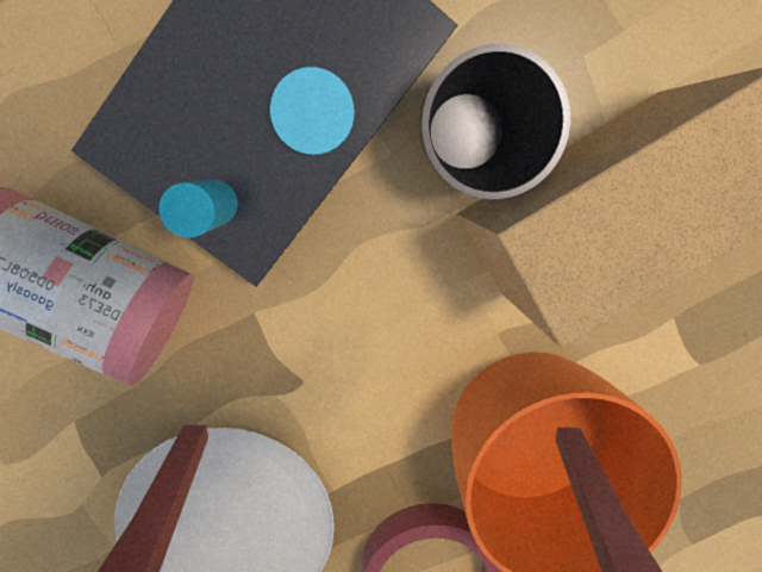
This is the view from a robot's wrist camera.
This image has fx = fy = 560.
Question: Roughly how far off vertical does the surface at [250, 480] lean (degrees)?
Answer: 90

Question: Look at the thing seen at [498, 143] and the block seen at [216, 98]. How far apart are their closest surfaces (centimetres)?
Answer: 1.1

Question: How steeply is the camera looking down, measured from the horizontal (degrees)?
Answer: 77

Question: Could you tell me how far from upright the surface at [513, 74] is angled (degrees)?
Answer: 6

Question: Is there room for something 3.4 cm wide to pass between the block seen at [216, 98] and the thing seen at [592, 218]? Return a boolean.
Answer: True

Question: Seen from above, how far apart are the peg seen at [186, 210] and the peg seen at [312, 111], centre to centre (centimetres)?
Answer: 7.3

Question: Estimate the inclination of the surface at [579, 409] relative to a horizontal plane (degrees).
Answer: 0

